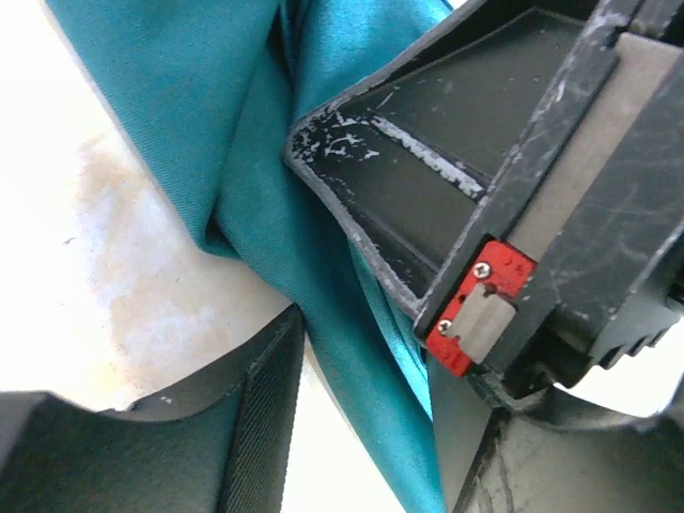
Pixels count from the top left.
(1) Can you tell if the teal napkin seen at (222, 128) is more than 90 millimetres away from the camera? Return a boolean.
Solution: True
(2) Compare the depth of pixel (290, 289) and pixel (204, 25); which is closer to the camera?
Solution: pixel (204, 25)
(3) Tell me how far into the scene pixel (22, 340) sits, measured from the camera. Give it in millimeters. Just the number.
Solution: 111
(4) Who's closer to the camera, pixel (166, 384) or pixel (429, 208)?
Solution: pixel (429, 208)
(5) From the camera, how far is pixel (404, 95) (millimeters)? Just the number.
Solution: 105
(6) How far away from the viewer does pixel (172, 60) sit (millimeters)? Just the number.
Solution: 119
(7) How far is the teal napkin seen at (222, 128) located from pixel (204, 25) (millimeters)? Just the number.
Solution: 26
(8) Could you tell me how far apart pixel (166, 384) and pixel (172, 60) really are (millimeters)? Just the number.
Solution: 87
